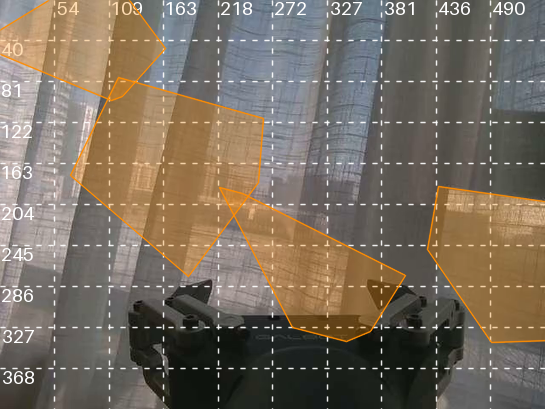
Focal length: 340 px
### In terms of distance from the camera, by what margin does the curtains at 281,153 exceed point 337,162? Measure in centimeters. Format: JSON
{"estimate_cm": 7.4}

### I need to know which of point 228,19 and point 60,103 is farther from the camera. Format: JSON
{"estimate": "point 60,103"}

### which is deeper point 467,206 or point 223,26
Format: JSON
{"estimate": "point 223,26"}

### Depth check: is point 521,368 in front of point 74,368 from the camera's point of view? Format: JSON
{"estimate": true}

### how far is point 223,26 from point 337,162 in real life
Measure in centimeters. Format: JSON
{"estimate_cm": 25.2}

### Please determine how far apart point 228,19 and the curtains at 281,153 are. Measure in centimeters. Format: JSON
{"estimate_cm": 19.9}

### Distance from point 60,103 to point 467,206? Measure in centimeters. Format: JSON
{"estimate_cm": 63.3}

